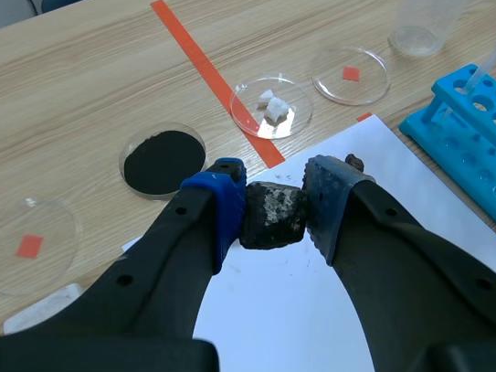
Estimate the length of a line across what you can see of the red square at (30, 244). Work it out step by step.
Actual span ≈ 2.0 cm
Endpoints: (26, 257), (34, 235)
Span in the image = √((34 - 26)² + (257 - 235)²) = 23 px
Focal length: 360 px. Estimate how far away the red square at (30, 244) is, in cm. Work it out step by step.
Depth = focal length · actual span / span in the image = 360 · 2.0 / 23 = 31.3 cm
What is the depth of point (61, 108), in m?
0.419
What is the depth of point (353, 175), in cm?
11.9
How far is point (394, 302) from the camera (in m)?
0.092
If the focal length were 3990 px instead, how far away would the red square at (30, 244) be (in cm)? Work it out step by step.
Depth = focal length · actual span / span in the image = 3990 · 2.0 / 23 = 347.0 cm
